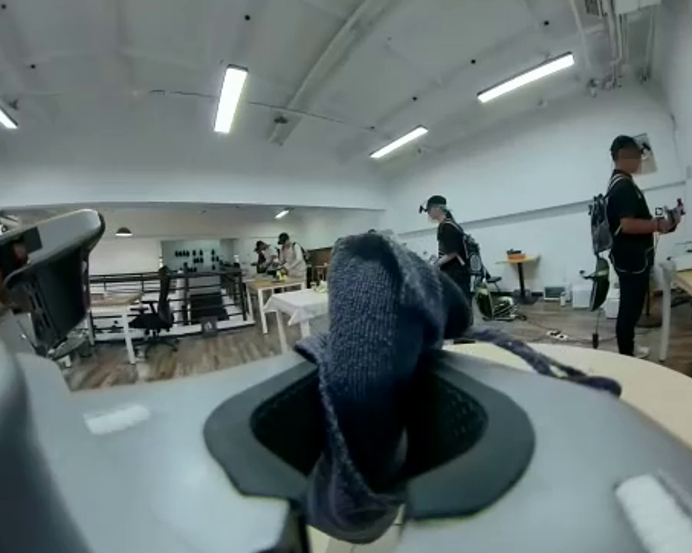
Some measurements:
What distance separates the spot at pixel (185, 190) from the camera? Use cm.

Roughly 318.6 centimeters from the viewpoint.

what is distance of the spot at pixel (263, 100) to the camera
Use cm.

Approximately 278.0 centimeters.

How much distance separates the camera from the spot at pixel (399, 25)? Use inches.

It's about 58.6 inches away.

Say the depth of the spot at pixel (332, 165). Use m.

4.639 meters.

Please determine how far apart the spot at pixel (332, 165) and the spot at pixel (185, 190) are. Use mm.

About 2936 millimeters.

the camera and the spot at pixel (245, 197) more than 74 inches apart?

Yes

